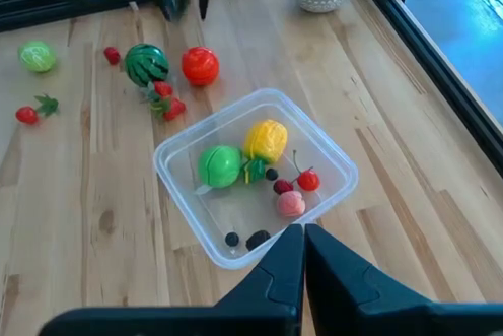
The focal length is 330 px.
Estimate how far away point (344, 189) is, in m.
0.40
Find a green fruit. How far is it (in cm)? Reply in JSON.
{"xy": [218, 164], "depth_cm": 38.2}
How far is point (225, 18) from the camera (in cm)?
56.6
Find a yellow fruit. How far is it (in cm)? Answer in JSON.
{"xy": [264, 139], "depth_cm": 39.1}
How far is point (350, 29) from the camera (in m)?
0.54
